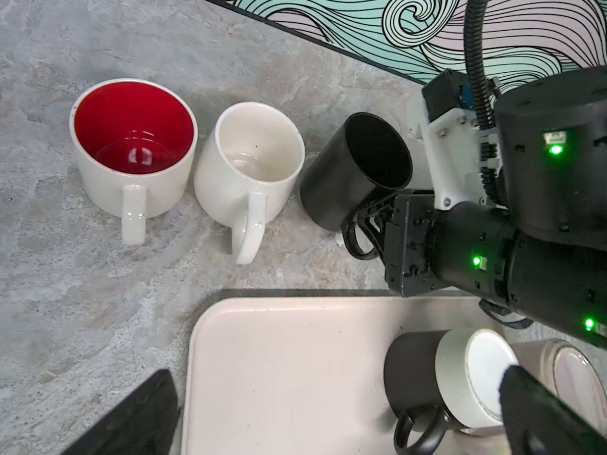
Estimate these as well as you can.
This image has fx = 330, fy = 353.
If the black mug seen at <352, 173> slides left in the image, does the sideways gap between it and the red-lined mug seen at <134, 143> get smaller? Yes
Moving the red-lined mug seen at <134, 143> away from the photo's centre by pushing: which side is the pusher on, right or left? Right
